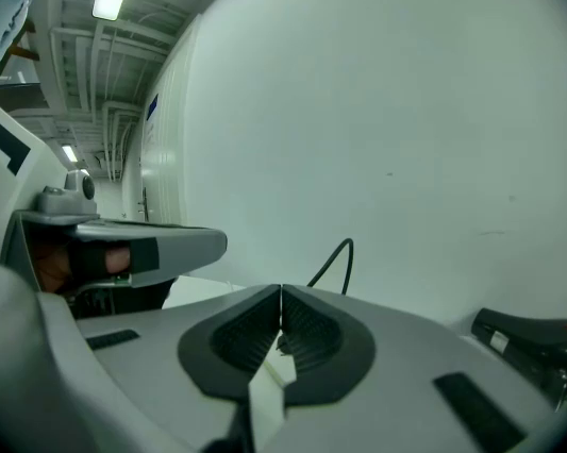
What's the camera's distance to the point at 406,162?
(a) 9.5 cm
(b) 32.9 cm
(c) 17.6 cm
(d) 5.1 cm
c
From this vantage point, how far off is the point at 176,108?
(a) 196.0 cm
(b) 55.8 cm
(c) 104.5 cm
b
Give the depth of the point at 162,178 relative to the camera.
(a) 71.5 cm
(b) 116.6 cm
a
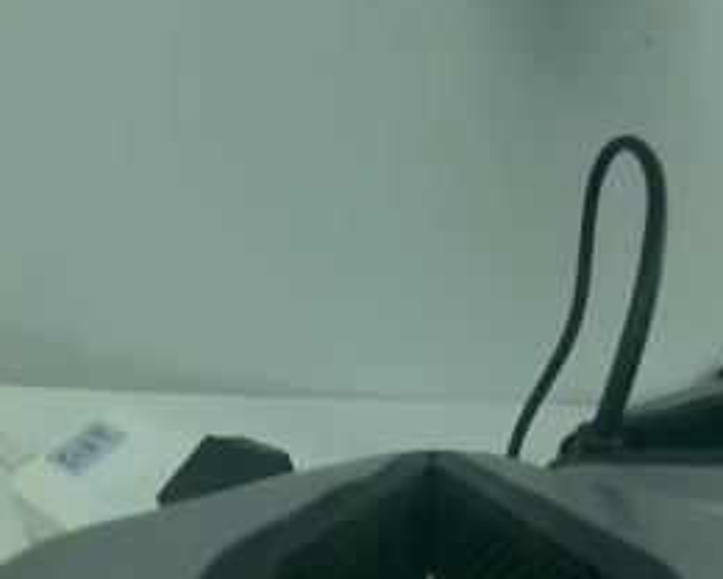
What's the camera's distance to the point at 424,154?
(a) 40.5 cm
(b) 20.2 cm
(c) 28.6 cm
b
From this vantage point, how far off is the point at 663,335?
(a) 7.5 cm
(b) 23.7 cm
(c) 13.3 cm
b
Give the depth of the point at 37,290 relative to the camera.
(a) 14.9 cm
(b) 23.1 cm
b
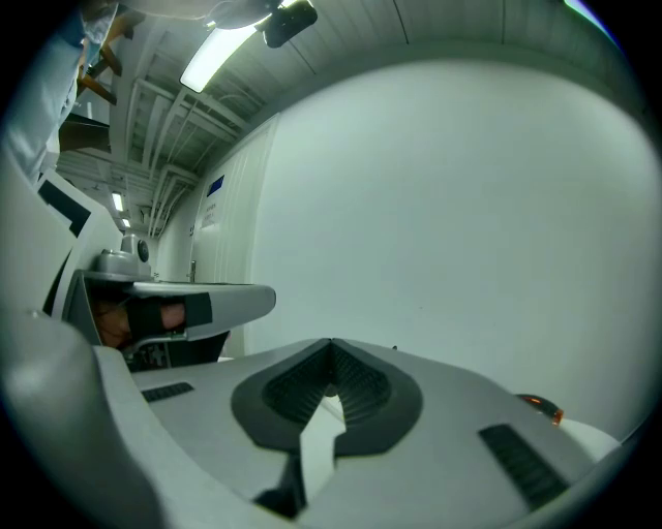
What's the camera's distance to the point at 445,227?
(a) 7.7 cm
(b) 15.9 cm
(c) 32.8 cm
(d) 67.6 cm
c
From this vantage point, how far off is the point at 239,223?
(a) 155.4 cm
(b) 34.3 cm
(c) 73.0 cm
c
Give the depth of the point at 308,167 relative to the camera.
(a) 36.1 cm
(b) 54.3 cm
b
